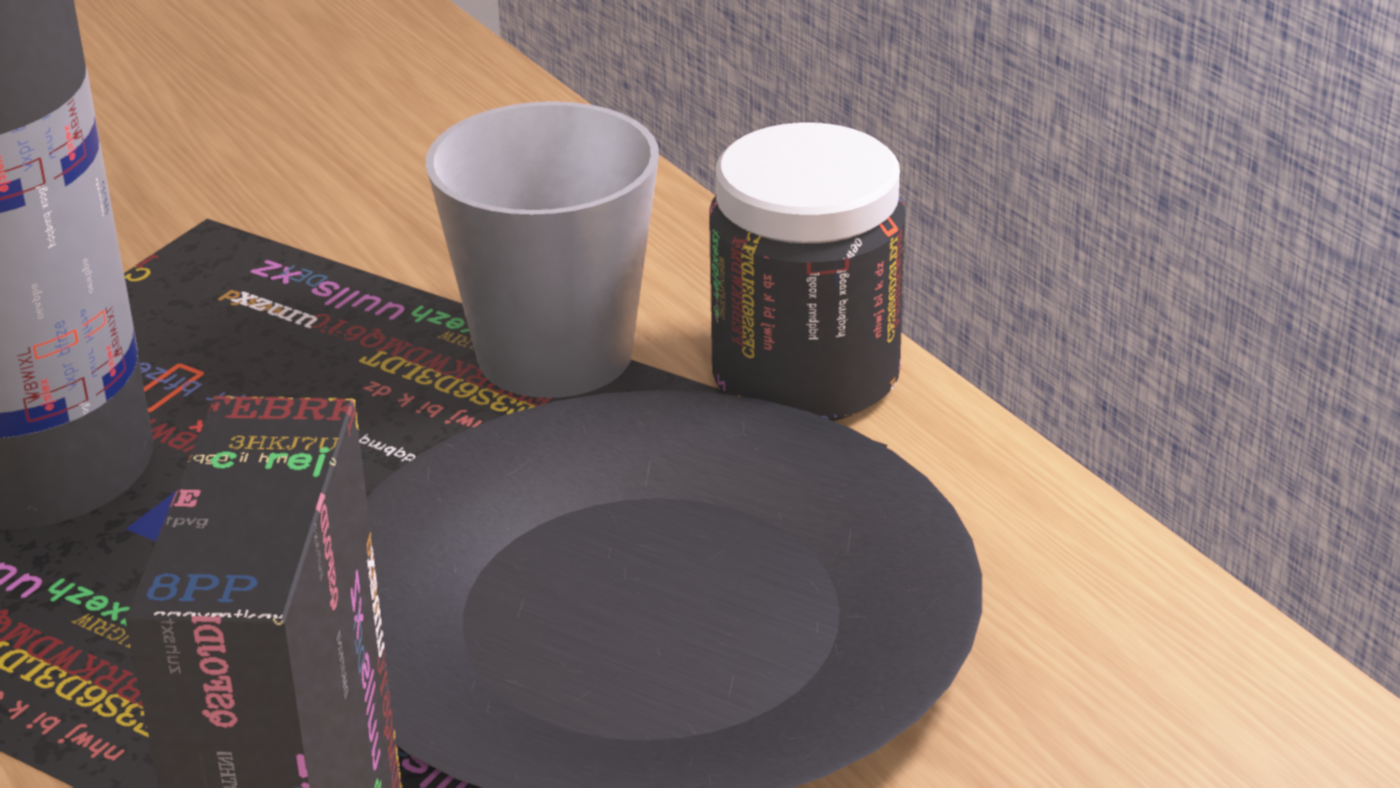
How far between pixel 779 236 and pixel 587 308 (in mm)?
84

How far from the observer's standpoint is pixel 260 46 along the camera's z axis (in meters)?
1.177

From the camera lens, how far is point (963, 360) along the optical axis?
4.717 feet

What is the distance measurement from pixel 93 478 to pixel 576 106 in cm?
23.1

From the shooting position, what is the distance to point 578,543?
2.747 feet

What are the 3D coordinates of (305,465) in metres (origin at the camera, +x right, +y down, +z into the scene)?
(-0.099, 0.018, 0.604)

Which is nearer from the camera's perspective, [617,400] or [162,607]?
[162,607]

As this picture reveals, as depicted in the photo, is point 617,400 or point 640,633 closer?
point 640,633

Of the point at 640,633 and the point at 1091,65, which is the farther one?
the point at 1091,65

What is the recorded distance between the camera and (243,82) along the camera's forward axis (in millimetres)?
1145

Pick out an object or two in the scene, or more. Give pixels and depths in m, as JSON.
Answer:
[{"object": "cup", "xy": [549, 262], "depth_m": 0.874}, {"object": "plate", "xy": [665, 595], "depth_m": 0.813}]

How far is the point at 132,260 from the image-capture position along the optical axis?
101.0cm

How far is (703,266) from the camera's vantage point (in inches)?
39.29

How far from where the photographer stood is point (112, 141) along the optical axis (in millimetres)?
1098

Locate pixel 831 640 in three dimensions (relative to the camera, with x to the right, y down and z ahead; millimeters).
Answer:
(43, 81, 792)

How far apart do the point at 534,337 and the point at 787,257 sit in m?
0.106

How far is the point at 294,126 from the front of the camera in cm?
110.7

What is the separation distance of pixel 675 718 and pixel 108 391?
0.802 feet
